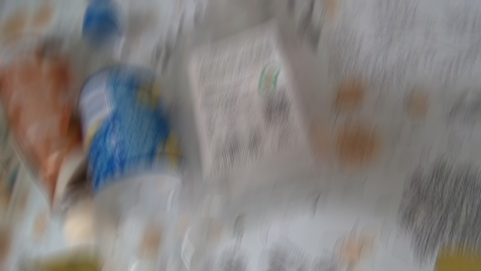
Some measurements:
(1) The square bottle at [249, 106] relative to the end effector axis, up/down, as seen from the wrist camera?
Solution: Up: 0.7 centimeters.
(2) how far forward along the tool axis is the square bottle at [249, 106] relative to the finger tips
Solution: Around 11.6 centimeters.
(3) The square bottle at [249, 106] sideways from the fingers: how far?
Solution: Left: 0.9 centimeters.
